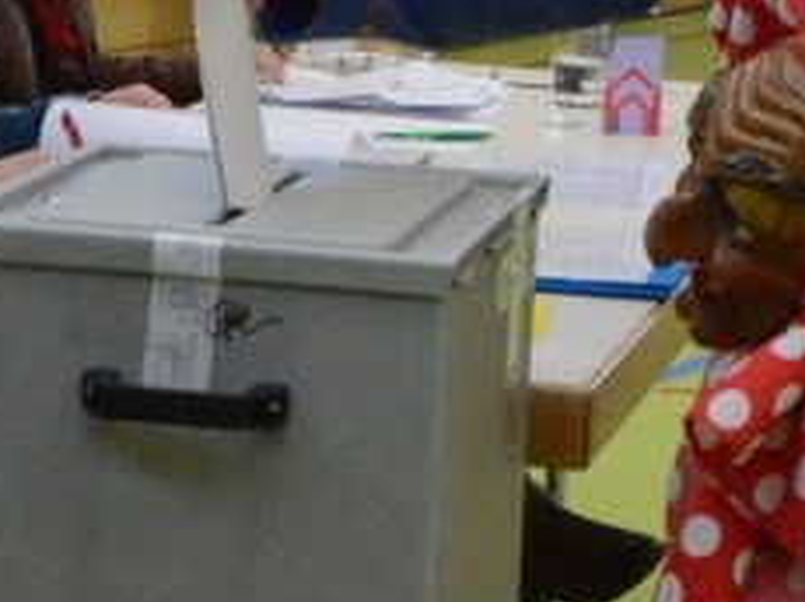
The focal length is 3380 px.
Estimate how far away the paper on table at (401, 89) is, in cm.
395.1
